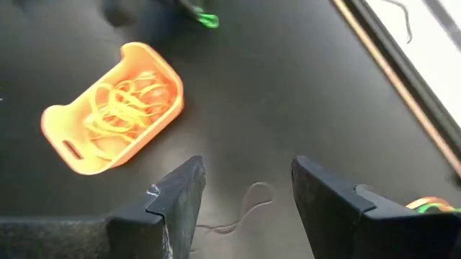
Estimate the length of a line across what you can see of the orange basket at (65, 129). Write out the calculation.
Physical span ≈ 16.4 cm
Edge pixels: (60, 156), (169, 66)
Span in the image = √((169 − 60)² + (156 − 66)²) = 141 px
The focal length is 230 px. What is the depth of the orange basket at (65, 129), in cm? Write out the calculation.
Depth = focal length × physical span / span in the image = 230 × 16.4 / 141 = 26.8 cm
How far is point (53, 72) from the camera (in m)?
0.344
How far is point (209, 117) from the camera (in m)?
0.332
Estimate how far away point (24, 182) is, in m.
0.319
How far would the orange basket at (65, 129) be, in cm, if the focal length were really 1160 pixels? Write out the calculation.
Depth = focal length × physical span / span in the image = 1160 × 16.4 / 141 = 134.9 cm
